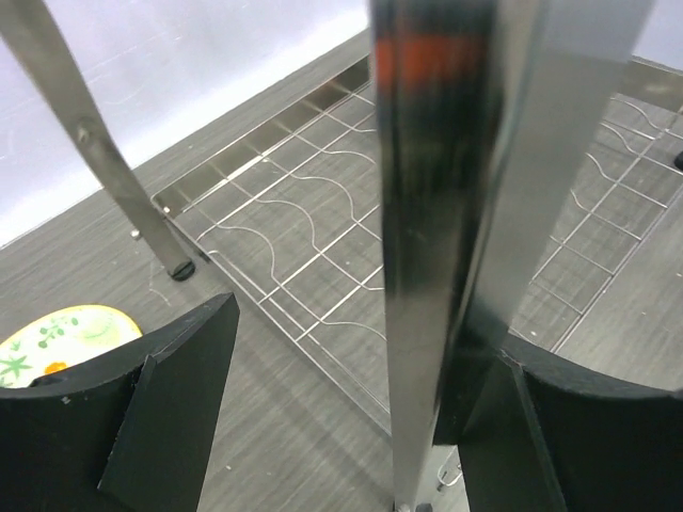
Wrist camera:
Of pixel (339, 473) and pixel (273, 121), the lower depth value goes to pixel (339, 473).
Of pixel (256, 318) and pixel (335, 180), the lower depth value goes to pixel (256, 318).
Of pixel (107, 475) and pixel (92, 152), the lower depth value goes to pixel (107, 475).
The camera sees pixel (170, 419) at a depth of 9.2 centimeters.
